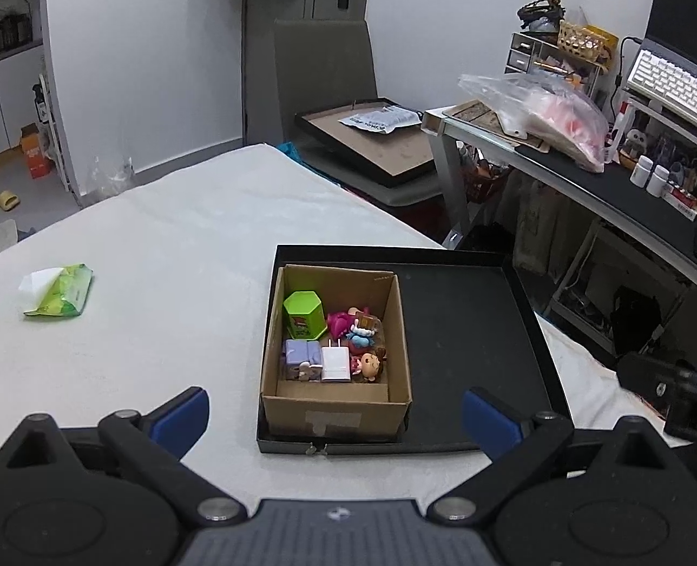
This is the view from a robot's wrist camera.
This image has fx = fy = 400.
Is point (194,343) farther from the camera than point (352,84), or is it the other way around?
point (352,84)
